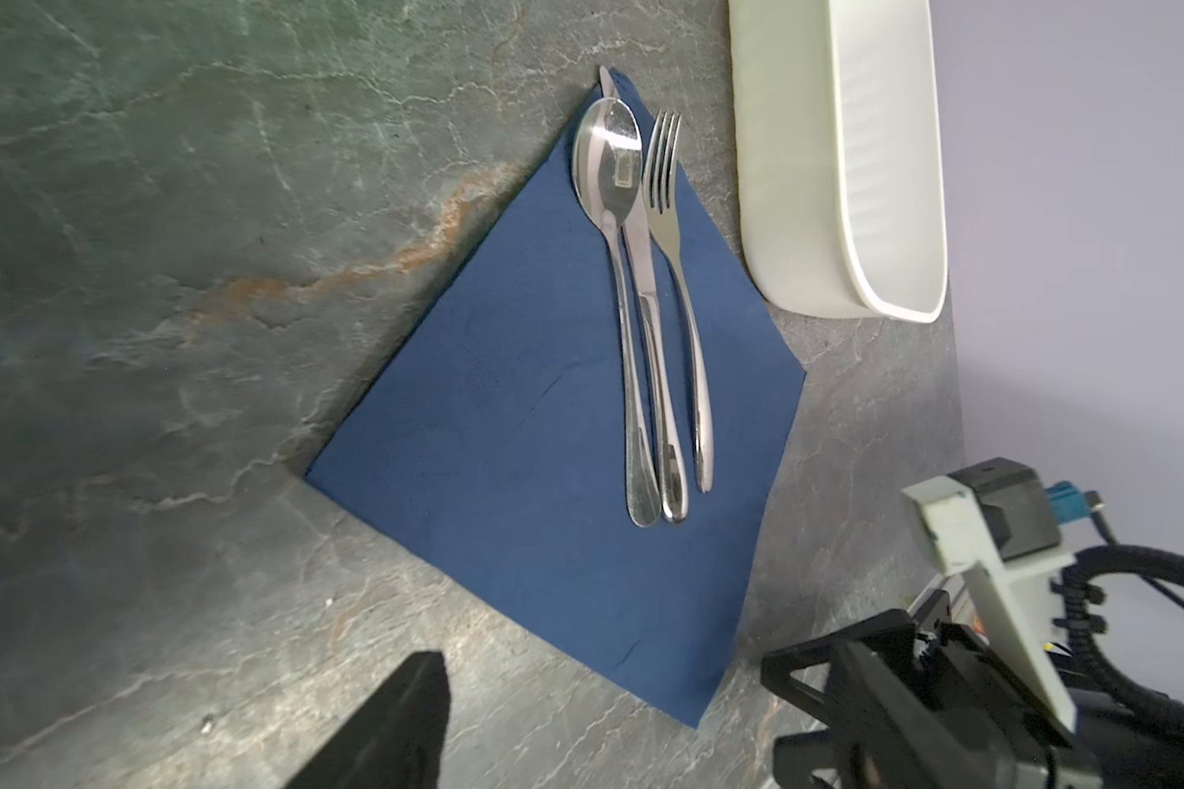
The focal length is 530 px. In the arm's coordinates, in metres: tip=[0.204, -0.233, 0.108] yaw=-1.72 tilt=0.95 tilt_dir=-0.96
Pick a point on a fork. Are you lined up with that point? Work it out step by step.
Fork: at (661, 162)
Where the gripper would land if lowered straight down: (398, 591)
Gap right in the image ≈ 0.111 m
Gap up in the image ≈ 0.166 m
Image right, in the arm's axes = (cos(yaw), sin(yaw)) = (cos(-1.72), sin(-1.72)) = (-0.149, -0.989)
Image up, in the arm's axes = (-sin(yaw), cos(yaw)) = (0.989, -0.149)
Move = gap right * image right + gap up * image up = 0.111 * (-0.149, -0.989) + 0.166 * (0.989, -0.149) = (0.148, -0.135) m
New position = tip + move = (0.204, -0.233) + (0.148, -0.135) = (0.352, -0.368) m
Length of the move = sqrt(0.148^2 + (-0.135)^2) = 0.200 m
Lined up (within 0.02 m)? 0.200 >= 0.02, so no
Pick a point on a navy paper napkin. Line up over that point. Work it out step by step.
Navy paper napkin: at (473, 456)
Where the gripper would land if lowered straight down: (398, 591)
Gap right in the image ≈ 0.022 m
Gap up in the image ≈ 0.038 m
Image right, in the arm's axes = (cos(yaw), sin(yaw)) = (cos(-1.72), sin(-1.72)) = (-0.149, -0.989)
Image up, in the arm's axes = (-sin(yaw), cos(yaw)) = (0.989, -0.149)
Move = gap right * image right + gap up * image up = 0.022 * (-0.149, -0.989) + 0.038 * (0.989, -0.149) = (0.034, -0.027) m
New position = tip + move = (0.204, -0.233) + (0.034, -0.027) = (0.238, -0.260) m
Length of the move = sqrt(0.034^2 + (-0.027)^2) = 0.043 m
Lined up before moving (within 0.02 m)? 0.043 >= 0.02, so no
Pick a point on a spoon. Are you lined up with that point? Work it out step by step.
Spoon: at (610, 145)
Where the gripper would land if lowered straight down: (398, 591)
Gap right in the image ≈ 0.073 m
Gap up in the image ≈ 0.157 m
Image right, in the arm's axes = (cos(yaw), sin(yaw)) = (cos(-1.72), sin(-1.72)) = (-0.149, -0.989)
Image up, in the arm's axes = (-sin(yaw), cos(yaw)) = (0.989, -0.149)
Move = gap right * image right + gap up * image up = 0.073 * (-0.149, -0.989) + 0.157 * (0.989, -0.149) = (0.144, -0.096) m
New position = tip + move = (0.204, -0.233) + (0.144, -0.096) = (0.348, -0.329) m
Length of the move = sqrt(0.144^2 + (-0.096)^2) = 0.173 m
Lined up (within 0.02 m)? 0.173 >= 0.02, so no
